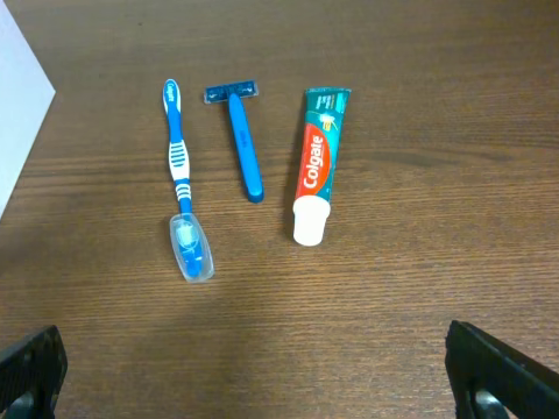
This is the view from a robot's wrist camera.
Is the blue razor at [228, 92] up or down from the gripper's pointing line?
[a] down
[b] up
b

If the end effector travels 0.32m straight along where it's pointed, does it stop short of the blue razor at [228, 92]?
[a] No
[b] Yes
a

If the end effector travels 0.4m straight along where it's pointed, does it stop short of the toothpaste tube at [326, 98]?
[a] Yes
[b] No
b

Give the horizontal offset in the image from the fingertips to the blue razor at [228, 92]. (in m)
0.014m to the left.

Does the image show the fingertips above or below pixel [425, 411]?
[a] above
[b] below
a

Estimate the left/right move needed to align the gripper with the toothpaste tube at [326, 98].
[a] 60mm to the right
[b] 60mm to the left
a

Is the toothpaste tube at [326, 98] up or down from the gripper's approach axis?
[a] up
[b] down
a

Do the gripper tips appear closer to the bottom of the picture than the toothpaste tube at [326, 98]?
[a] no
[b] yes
b

